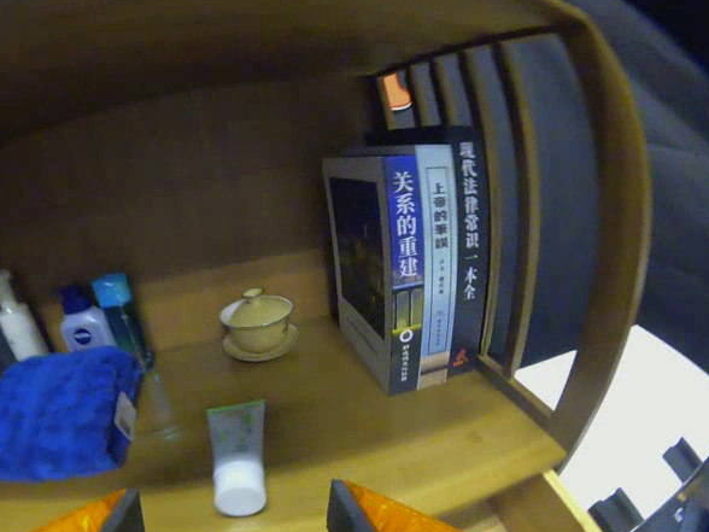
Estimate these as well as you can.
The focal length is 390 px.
For the worktop @ [416, 432] and the lidded cup @ [258, 321], whose distance to the camera is larger?
the lidded cup

Which sits further from the lens, the white-capped tube @ [236, 456] or the point at [144, 214]?
the point at [144, 214]

From the camera, how far is the folded blue towel @ [54, 415]? In centimeters, please. No need to be exact. Spell it out.
twenty-six centimetres

nearer the camera? the point at [40, 299] or the point at [46, 497]
the point at [46, 497]

